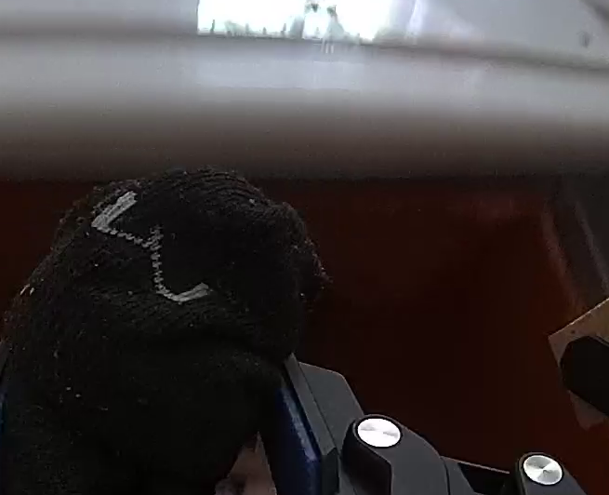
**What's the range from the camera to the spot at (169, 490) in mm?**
about 86 mm

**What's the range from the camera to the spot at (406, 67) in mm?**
about 284 mm

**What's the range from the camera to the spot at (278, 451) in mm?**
about 94 mm

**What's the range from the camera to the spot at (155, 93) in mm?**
about 216 mm

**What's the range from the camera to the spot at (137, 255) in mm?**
about 91 mm

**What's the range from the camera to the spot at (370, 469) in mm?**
about 79 mm

